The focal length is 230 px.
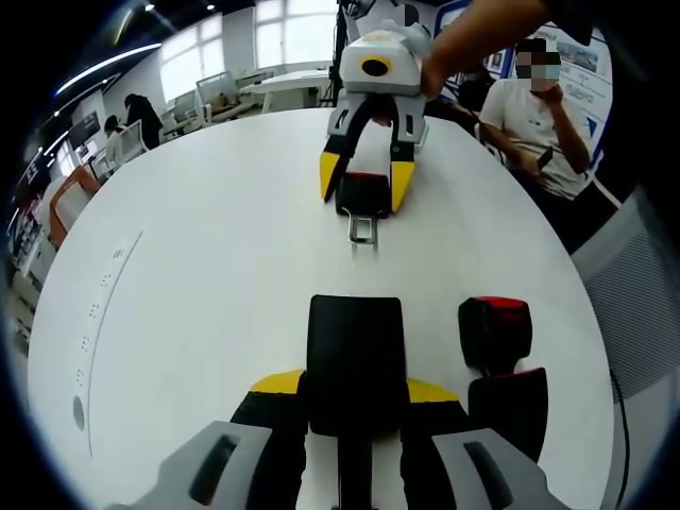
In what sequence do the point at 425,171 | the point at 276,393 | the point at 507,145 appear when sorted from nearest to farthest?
the point at 276,393, the point at 425,171, the point at 507,145

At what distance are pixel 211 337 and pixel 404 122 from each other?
250mm

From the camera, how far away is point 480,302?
0.404 ft

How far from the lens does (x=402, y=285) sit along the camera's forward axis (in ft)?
0.531

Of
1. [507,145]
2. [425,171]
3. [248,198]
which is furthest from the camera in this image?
[507,145]

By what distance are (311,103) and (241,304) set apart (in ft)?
9.813

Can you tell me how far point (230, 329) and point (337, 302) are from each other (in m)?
0.083

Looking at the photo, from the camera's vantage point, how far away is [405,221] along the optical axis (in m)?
0.202

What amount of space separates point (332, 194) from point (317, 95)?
2.964 meters

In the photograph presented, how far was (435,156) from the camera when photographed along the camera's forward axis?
29.8 centimetres

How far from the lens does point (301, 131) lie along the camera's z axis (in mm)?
345

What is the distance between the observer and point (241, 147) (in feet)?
1.025

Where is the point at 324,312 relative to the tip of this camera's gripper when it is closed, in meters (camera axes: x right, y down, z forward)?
(-0.016, -0.039, -0.003)

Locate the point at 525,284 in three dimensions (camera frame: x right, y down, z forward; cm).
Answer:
(16.6, 0.9, 16.5)

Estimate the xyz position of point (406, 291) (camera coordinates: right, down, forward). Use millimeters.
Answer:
(41, 12, 159)

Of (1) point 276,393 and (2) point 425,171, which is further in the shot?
(2) point 425,171

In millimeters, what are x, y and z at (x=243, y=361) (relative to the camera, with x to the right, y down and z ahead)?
(-68, 56, 125)

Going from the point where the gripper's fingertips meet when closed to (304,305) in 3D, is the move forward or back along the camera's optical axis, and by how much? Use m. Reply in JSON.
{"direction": "forward", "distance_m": 0.034}

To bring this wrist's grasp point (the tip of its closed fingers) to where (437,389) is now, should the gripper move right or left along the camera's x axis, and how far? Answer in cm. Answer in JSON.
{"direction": "right", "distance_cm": 3.7}

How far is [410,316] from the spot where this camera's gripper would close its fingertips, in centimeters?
5.8

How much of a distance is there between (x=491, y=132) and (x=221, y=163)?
987mm

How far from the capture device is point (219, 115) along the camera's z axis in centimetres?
150.2

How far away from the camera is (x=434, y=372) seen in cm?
12.5

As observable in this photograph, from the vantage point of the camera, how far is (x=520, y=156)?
1.870 feet

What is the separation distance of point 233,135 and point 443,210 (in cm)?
43.5

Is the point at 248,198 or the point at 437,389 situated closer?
the point at 437,389
